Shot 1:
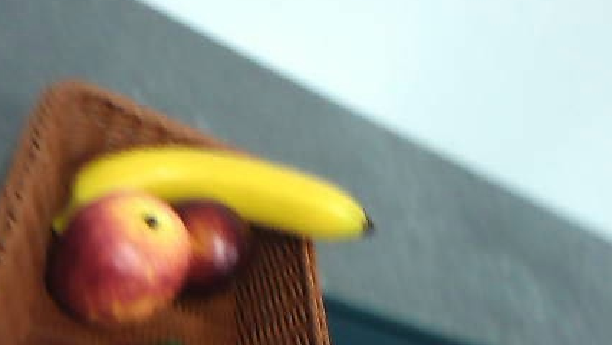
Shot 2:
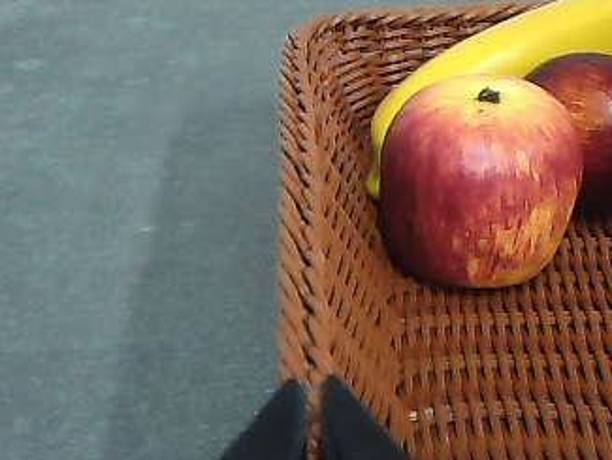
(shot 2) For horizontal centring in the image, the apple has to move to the left.
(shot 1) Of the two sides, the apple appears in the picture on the left.
